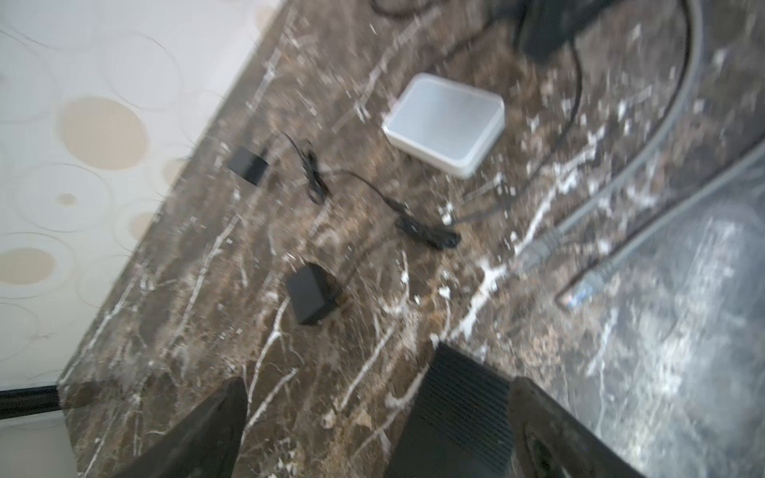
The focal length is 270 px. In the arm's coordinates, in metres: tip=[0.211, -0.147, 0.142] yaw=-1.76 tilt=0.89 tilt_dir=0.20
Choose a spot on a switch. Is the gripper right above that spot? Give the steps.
Switch: pixel (455, 413)
Going straight down, the gripper lands at: (443, 366)
Error right in the image ~ 0.005 m
Error up in the image ~ -0.028 m
Image right, in the arm's axes = (cos(yaw), sin(yaw)) = (cos(-1.76), sin(-1.76)) = (-0.188, -0.982)
Image up, in the arm's axes = (-sin(yaw), cos(yaw)) = (0.982, -0.188)
Move = error right * image right + error up * image up = 0.005 * (-0.188, -0.982) + (-0.028) * (0.982, -0.188) = (-0.028, 0.000) m
New position = tip + move = (0.211, -0.147) + (-0.028, 0.000) = (0.183, -0.147) m
Length of the move = sqrt((-0.028)**2 + 0.000**2) = 0.028 m
Lined up (within 0.02 m)? 0.028 >= 0.02, so no
